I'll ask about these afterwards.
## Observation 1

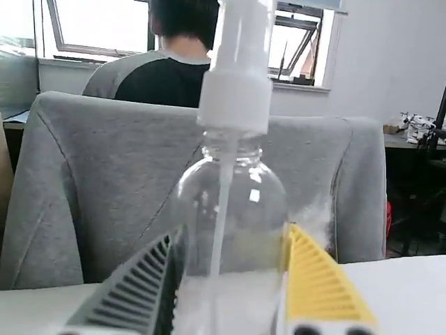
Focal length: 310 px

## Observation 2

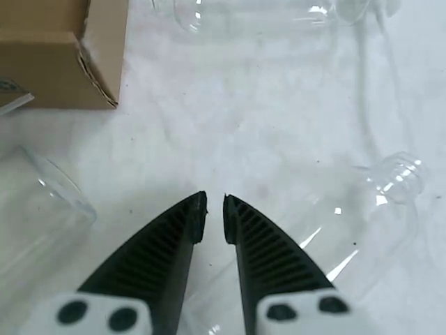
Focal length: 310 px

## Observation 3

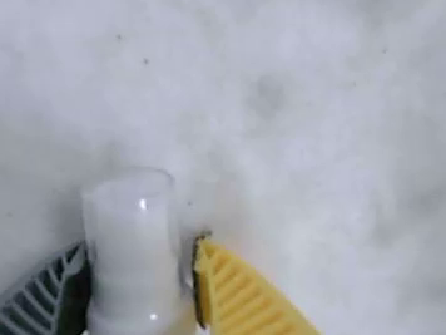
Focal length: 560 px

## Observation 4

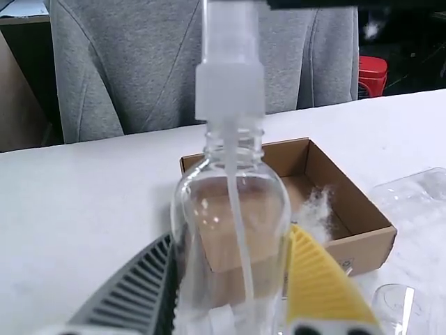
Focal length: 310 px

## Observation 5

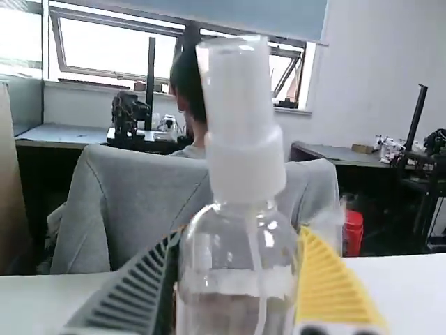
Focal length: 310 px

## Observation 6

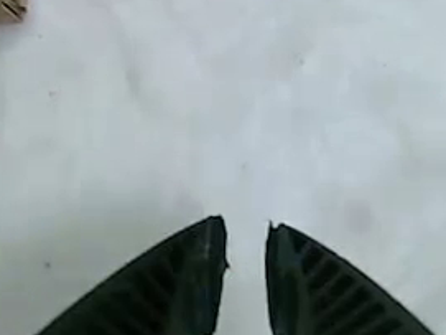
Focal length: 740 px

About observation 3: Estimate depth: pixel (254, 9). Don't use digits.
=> Four inches.
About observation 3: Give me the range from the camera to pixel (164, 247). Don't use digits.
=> Four inches.
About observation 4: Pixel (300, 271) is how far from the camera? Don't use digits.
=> Four inches.
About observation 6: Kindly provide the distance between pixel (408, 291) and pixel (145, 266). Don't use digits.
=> Three inches.
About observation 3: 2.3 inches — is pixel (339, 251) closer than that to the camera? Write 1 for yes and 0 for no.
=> 0
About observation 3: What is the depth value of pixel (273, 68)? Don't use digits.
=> Five inches.
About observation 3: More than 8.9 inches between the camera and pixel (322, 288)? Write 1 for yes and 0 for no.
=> 0
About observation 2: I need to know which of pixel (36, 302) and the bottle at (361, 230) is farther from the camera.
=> The bottle at (361, 230).
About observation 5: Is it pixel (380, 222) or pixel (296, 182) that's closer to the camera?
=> Pixel (296, 182).
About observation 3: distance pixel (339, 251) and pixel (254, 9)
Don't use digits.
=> Two inches.
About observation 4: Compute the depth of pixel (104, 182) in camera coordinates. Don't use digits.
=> Sixteen inches.
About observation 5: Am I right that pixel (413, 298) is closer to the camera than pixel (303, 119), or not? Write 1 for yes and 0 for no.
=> 1
